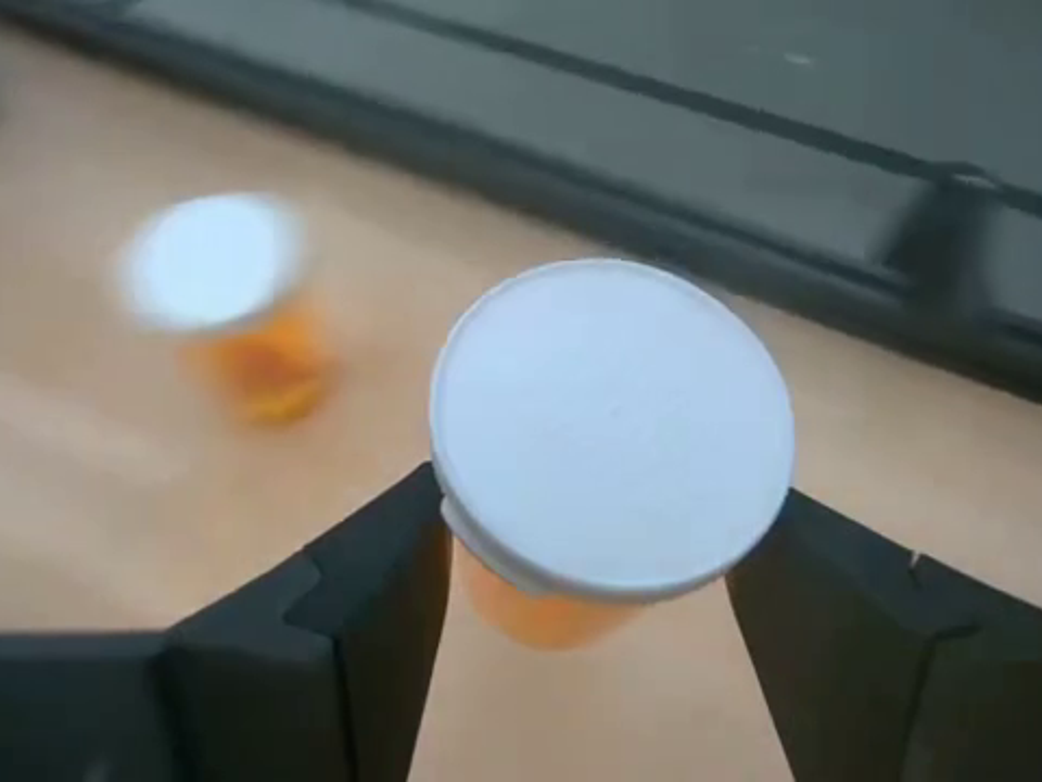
Q: The white-capped translucent orange pill bottle at 615,444 — how wide is it in reality in millimeters? A rough figure will do. Format: JSON
A: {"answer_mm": 46}
Q: How far is the white-capped translucent orange pill bottle at 615,444 from where the picture was taken in millimeters? A rough figure will do. Format: JSON
A: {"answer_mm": 84}
